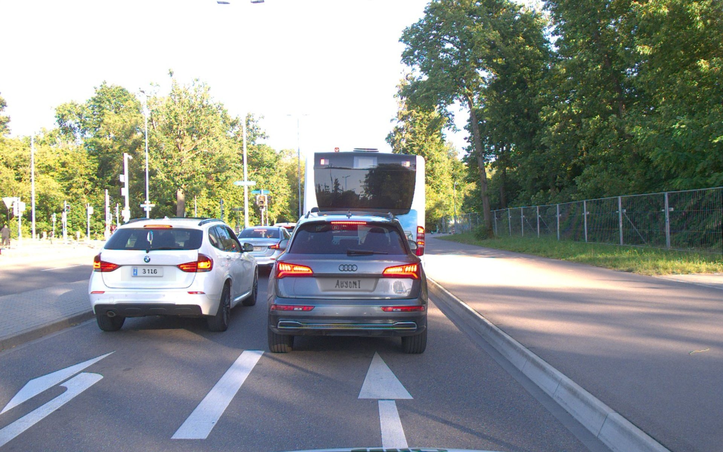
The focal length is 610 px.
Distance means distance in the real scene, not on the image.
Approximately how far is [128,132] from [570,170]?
198 feet

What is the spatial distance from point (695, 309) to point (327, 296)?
572cm

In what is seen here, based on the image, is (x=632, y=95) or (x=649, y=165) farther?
(x=632, y=95)

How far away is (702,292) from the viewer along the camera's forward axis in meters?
10.6

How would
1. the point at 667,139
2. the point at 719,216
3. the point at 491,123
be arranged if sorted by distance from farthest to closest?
the point at 491,123 → the point at 667,139 → the point at 719,216

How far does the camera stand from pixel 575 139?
34449 millimetres

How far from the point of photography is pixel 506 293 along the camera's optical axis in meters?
11.5

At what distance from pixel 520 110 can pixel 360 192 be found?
3080 centimetres

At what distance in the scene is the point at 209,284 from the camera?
7.89 meters

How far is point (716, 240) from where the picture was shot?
20.4 m

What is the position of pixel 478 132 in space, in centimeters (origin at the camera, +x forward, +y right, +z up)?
(4845, 881, 684)

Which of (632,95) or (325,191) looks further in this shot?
(632,95)

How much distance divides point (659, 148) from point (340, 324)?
666 inches

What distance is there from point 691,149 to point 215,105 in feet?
191

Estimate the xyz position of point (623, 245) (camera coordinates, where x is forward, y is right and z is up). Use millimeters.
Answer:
(22295, 9399, -823)

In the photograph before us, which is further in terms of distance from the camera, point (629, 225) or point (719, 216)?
point (629, 225)

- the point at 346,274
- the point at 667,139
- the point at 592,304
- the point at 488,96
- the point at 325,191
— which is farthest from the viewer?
the point at 488,96

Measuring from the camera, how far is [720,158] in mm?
18404

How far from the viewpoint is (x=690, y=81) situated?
69.1ft

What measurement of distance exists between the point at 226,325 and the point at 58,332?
2.40 metres

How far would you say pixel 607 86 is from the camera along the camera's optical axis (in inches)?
1203

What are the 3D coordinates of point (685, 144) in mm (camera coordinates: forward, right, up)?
(18844, 9850, 2304)

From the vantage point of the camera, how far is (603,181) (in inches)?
992
